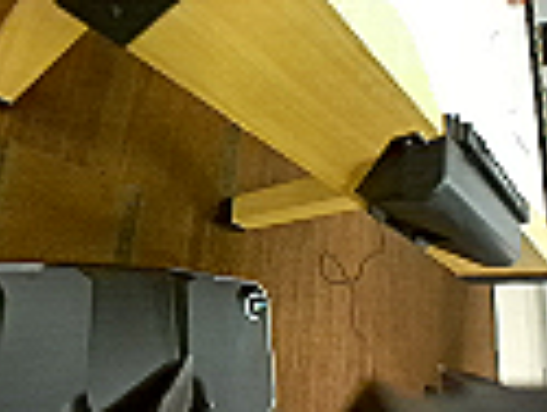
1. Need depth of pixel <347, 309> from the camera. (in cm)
164.2 cm
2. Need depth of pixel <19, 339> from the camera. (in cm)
52.8 cm
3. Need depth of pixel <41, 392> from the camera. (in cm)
53.3 cm
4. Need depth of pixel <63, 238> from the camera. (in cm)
86.8 cm
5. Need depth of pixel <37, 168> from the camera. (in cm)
84.6 cm
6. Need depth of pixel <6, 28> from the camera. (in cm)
59.2 cm
